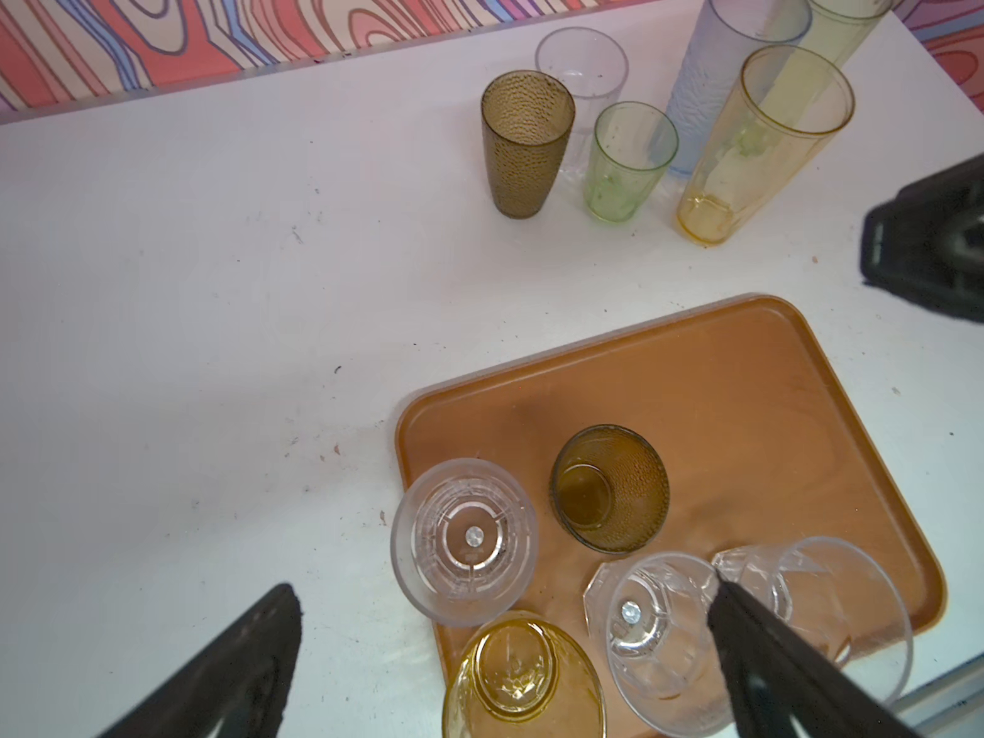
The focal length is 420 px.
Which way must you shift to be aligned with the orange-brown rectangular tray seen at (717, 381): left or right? right
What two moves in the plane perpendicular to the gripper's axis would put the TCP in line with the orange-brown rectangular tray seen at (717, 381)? right 19.2 cm and down 8.9 cm
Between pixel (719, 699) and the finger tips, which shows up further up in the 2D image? the finger tips
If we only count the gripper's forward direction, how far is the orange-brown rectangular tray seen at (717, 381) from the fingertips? around 26.8 cm
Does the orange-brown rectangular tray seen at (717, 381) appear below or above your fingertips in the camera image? above
